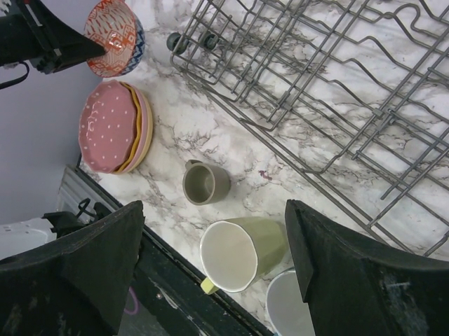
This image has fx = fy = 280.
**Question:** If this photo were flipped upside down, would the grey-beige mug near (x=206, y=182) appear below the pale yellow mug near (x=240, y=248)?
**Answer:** yes

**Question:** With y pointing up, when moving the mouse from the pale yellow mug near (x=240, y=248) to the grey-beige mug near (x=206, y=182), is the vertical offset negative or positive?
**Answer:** positive

